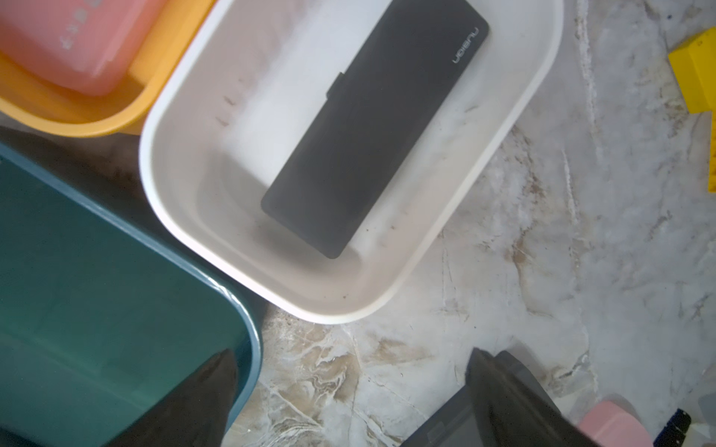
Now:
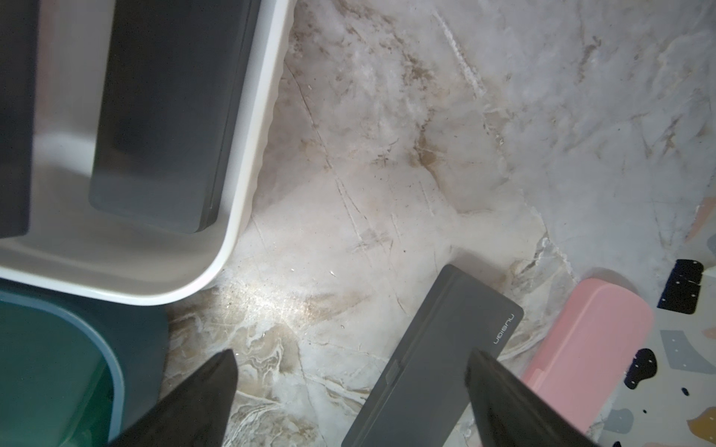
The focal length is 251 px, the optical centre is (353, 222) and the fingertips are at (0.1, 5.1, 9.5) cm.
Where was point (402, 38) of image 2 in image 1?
[533, 159]
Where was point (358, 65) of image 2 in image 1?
[493, 166]
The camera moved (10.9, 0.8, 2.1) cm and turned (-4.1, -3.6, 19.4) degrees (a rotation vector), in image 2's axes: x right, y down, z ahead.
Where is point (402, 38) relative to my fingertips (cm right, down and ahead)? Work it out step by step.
Same point in image 1: (533, 159)
Lens distortion: small
Corrected for the turn = (533, 159) rotated by (4.1, 3.6, -19.4) degrees = (526, 72)
Shift in x = 526 - 402 = 124 px
Pixels from centre = 526 - 353 = 173 px
Depth = (focal length · move right - pixels from centre · move ahead) / shift = (251 · 10.9 - 173 · 2.1) / 124 = (2735.9 - 363.3) / 124 = 2372.6 / 124 = 19.1 cm
Right of the camera ≈ 3.8 cm
Down from the camera ≈ -13.0 cm
From the fingertips = (right, down, depth) - fingertips = (3.8, -13.0, 19.1) - (0.1, 5.1, 9.5) = (3.7, -18.1, 9.6) cm
Between the fingers? no
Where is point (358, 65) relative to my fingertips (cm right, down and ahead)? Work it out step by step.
Same point in image 1: (493, 166)
Lens distortion: small
Corrected for the turn = (493, 166) rotated by (4.1, 3.6, -19.4) degrees = (486, 96)
Shift in x = 486 - 358 = 128 px
Pixels from centre = 486 - 353 = 133 px
Depth = (focal length · move right - pixels from centre · move ahead) / shift = (251 · 10.9 - 133 · 2.1) / 128 = (2735.9 - 279.3) / 128 = 2456.6 / 128 = 19.2 cm
Right of the camera ≈ 0.4 cm
Down from the camera ≈ -11.2 cm
From the fingertips = (right, down, depth) - fingertips = (0.4, -11.2, 19.2) - (0.1, 5.1, 9.5) = (0.3, -16.3, 9.7) cm
Between the fingers? no
